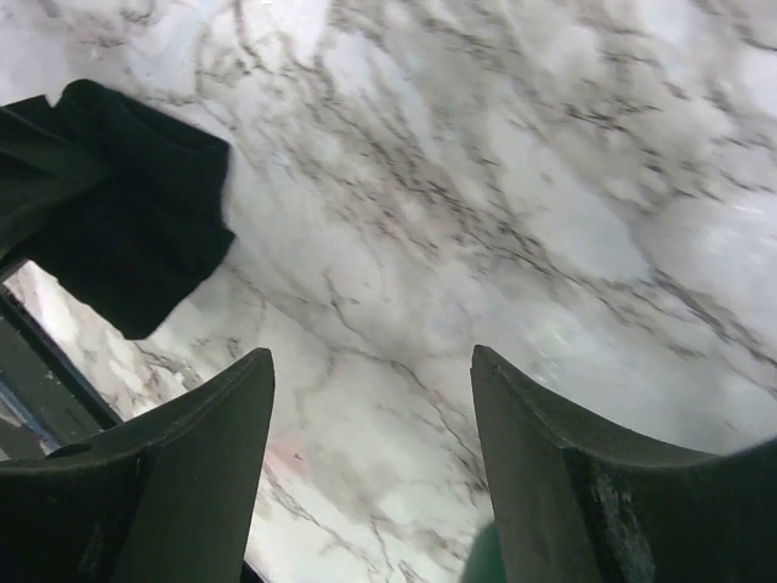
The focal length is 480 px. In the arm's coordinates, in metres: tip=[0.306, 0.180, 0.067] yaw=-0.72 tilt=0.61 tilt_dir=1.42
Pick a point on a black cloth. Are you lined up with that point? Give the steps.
Black cloth: at (139, 239)
Spot straight below the gripper: (422, 298)
Offset right in the picture ≈ -0.117 m
Offset up in the picture ≈ 0.023 m
Picture right, in the arm's axes = (cos(yaw), sin(yaw)) = (cos(-0.72), sin(-0.72)) = (0.752, -0.659)
Picture up, in the arm's axes = (-sin(yaw), cos(yaw)) = (0.659, 0.752)
Move = offset right × picture right + offset up × picture up = -0.117 × (0.752, -0.659) + 0.023 × (0.659, 0.752) = (-0.073, 0.094) m
New position = tip + move = (0.306, 0.180) + (-0.073, 0.094) = (0.233, 0.274) m
Length of the move = √((-0.073)² + 0.094²) = 0.119 m
Lined up (within 0.02 m)? 0.119 ≥ 0.02, so no
